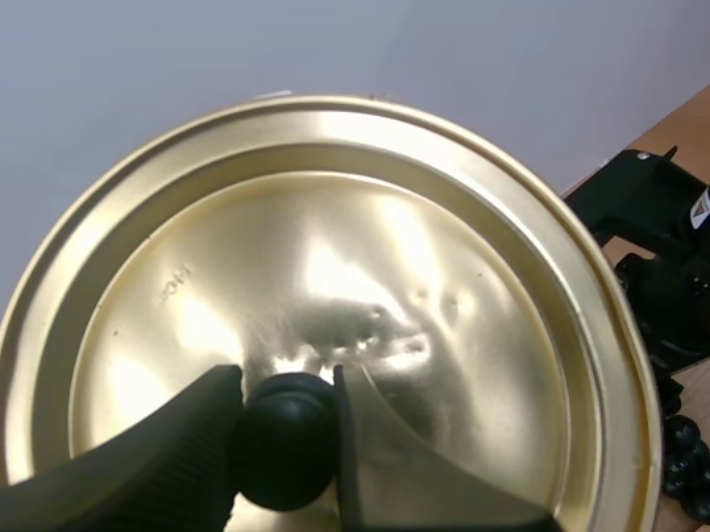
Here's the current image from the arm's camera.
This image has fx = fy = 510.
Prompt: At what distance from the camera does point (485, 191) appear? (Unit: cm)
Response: ~13.1 cm

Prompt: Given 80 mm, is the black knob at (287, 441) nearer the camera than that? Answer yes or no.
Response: no

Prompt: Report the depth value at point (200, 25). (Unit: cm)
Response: ~29.8 cm

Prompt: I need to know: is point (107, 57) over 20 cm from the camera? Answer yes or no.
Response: yes

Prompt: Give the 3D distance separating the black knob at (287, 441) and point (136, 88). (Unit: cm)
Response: ~26.5 cm

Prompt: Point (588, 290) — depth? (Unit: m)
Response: ~0.127 m

